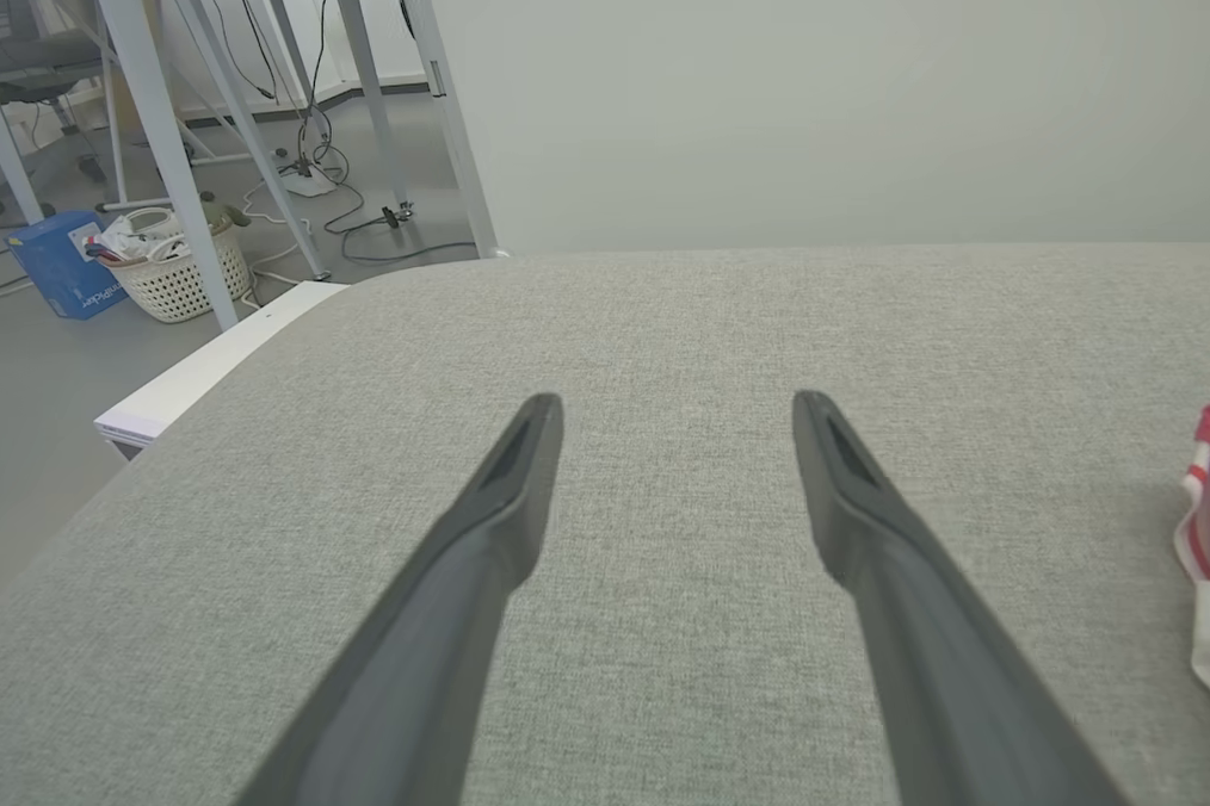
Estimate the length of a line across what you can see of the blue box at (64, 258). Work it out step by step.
Real span ≈ 23.0 cm
Edge pixels: (47, 218), (90, 316)
Span in the image = √((90 − 47)² + (316 − 218)²) = 107 px
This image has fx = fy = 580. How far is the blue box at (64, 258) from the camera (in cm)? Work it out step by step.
Distance = focal length × real span / span in the image = 580 × 23.0 / 107 = 124.7 cm
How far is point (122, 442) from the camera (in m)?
0.659
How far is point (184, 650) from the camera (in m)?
0.197
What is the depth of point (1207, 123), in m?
0.493
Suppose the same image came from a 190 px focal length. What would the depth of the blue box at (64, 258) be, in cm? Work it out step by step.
Distance = focal length × real span / span in the image = 190 × 23.0 / 107 = 40.8 cm
